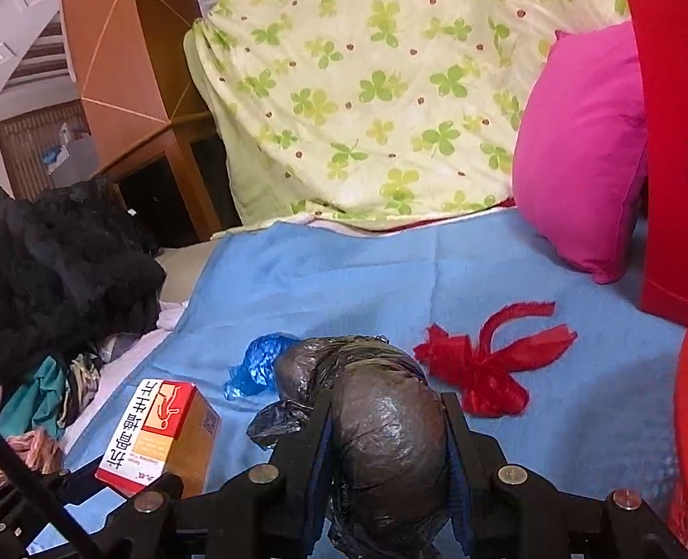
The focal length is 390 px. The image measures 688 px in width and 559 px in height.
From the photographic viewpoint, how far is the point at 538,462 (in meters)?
0.233

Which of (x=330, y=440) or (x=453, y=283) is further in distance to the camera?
(x=453, y=283)

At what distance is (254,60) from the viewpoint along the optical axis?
1029mm

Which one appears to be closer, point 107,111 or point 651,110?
point 651,110

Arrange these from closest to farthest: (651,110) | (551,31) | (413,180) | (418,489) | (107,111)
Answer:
(418,489) → (651,110) → (551,31) → (413,180) → (107,111)

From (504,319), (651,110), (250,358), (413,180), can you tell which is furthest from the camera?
(413,180)

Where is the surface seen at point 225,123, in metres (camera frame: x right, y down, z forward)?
(-0.386, -0.497, 1.129)

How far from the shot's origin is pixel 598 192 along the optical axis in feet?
1.231

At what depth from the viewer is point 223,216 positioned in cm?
120.6

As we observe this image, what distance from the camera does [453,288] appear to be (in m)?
0.498

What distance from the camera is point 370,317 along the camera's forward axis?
509mm

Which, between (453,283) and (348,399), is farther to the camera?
(453,283)

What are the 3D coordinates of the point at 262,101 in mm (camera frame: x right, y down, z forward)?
(-248, -523, 1045)

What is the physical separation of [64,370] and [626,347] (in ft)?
2.926

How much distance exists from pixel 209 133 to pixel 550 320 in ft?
3.780

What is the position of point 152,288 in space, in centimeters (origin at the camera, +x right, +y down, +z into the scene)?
(-46.5, 1.8, 85.9)

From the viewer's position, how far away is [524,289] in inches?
17.24

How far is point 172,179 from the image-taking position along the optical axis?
108.9cm

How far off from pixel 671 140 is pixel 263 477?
13.75 inches

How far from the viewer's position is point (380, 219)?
0.852 meters

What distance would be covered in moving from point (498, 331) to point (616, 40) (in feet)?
1.327

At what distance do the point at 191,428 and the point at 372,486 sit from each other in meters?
0.161
